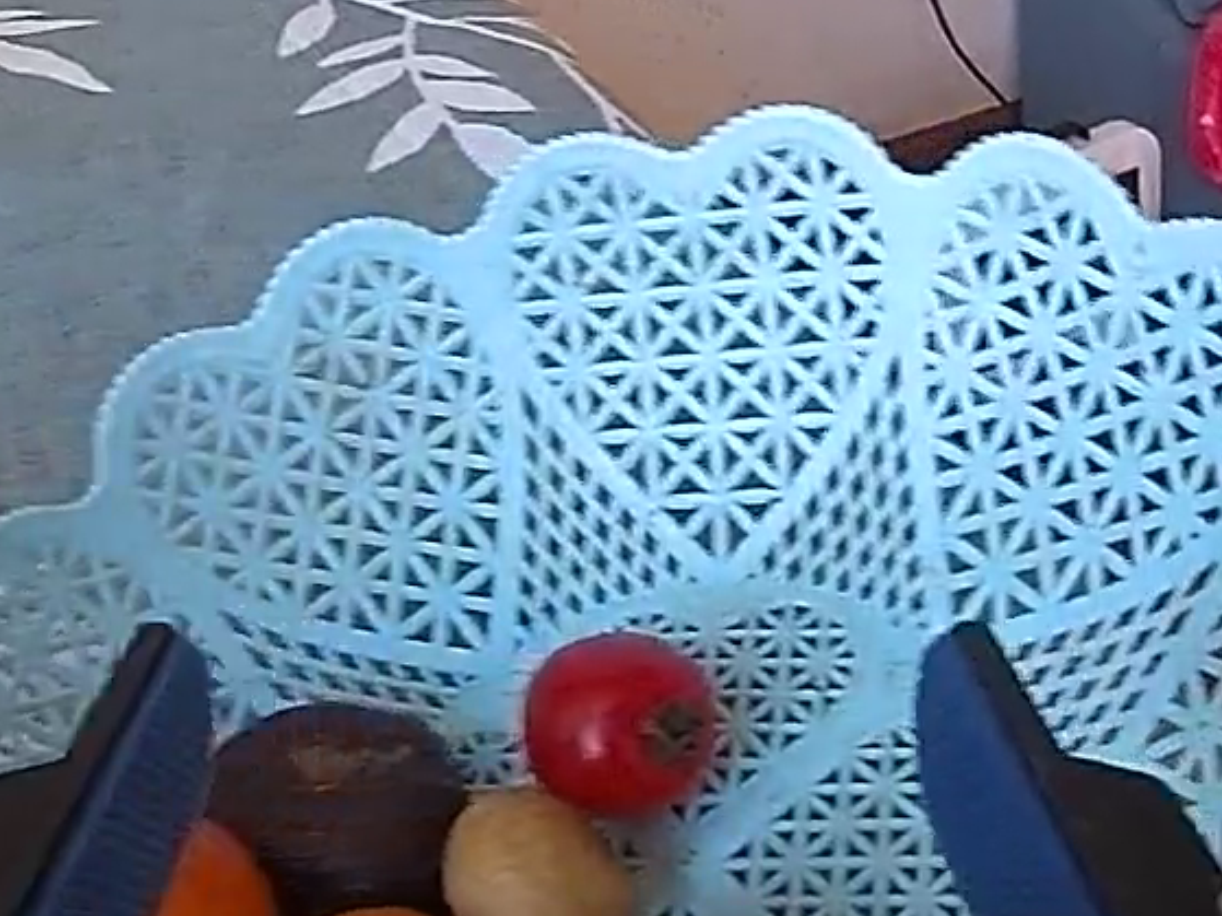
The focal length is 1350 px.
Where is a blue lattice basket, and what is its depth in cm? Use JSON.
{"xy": [1006, 366], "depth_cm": 20.3}
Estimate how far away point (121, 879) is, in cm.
9.0
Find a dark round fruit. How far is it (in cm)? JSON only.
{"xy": [344, 803], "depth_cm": 18.3}
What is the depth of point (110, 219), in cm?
36.9
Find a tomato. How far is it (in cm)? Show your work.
Position in the image: (617, 726)
Edges: (520, 720), (721, 736)
Apparent size = √((721 - 520)² + (736 - 720)²) = 202 px
True size ≈ 2.9 cm
Depth = focal length · true size / apparent size = 1350 · 2.9 / 202 = 19.4 cm
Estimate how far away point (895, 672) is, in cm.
20.0
